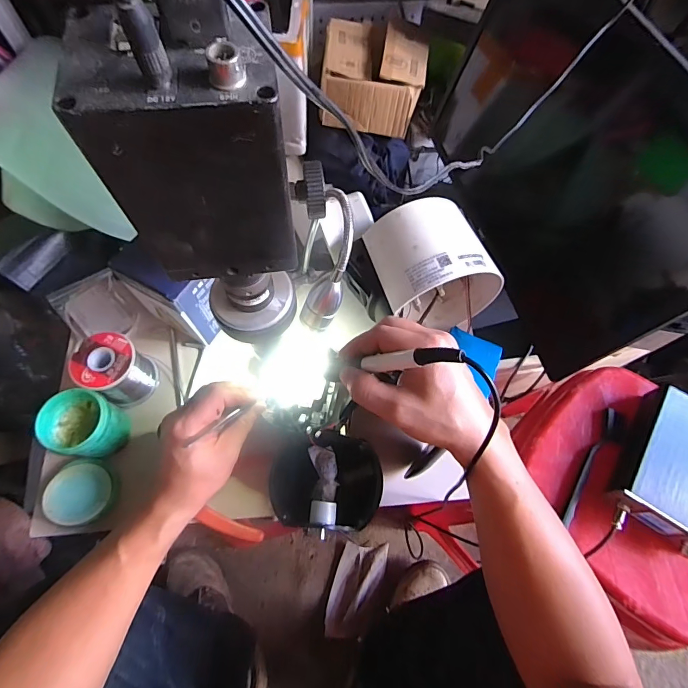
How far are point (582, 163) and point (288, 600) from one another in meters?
1.236

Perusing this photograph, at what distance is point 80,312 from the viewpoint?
488 millimetres

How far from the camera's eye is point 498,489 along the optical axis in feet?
0.961

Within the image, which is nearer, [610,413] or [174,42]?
[174,42]

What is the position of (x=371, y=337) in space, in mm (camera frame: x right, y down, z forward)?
(22, -5, 317)

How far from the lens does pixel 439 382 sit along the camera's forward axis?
28.3 cm

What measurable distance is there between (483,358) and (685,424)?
0.232 meters

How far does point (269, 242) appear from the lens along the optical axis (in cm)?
18.2

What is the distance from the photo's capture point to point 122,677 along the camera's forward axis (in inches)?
14.80

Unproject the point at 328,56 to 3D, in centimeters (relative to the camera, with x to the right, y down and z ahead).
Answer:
(-3.2, -58.7, 81.0)

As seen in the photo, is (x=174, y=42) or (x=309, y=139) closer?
(x=174, y=42)

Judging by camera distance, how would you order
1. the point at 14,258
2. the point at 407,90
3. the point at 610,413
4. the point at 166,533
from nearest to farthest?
the point at 166,533, the point at 610,413, the point at 14,258, the point at 407,90

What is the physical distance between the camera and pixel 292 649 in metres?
0.729

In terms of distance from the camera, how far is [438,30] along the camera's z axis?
2.726 ft

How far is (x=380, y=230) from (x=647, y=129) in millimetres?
1340

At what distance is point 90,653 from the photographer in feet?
1.069

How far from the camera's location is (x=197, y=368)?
0.475m

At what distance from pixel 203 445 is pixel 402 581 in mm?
585

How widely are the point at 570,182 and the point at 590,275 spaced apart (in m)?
0.620

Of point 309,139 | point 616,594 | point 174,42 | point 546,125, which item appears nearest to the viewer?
point 174,42

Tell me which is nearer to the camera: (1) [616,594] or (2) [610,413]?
(1) [616,594]

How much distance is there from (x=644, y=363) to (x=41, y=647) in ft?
3.768

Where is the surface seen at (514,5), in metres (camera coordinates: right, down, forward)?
(0.395, -0.785, 0.919)
